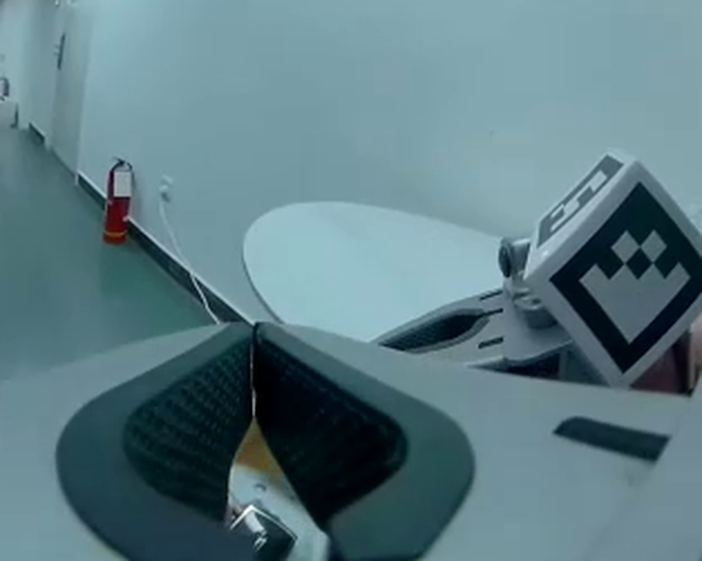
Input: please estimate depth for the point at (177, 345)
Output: The point at (177, 345) sits about 9 centimeters away.
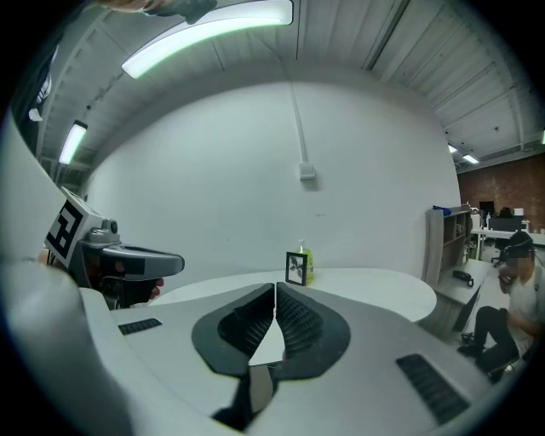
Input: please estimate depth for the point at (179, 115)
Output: The point at (179, 115) sits about 80 centimeters away.
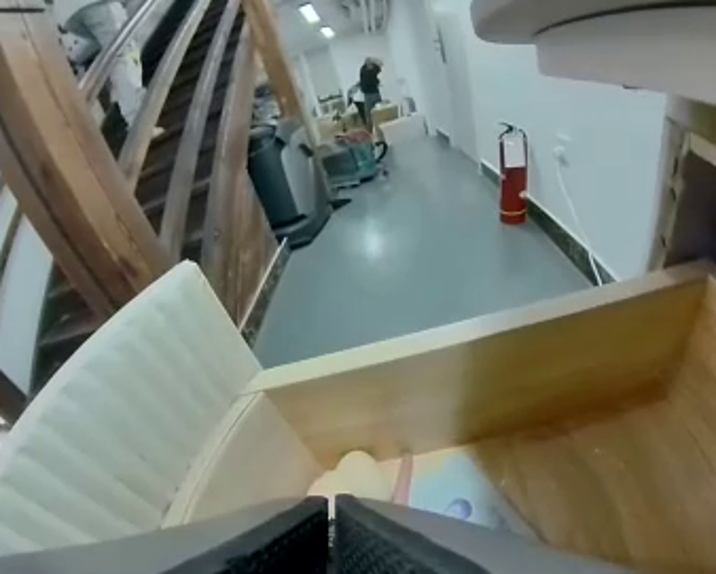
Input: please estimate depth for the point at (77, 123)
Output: The point at (77, 123) sits about 47 centimeters away.
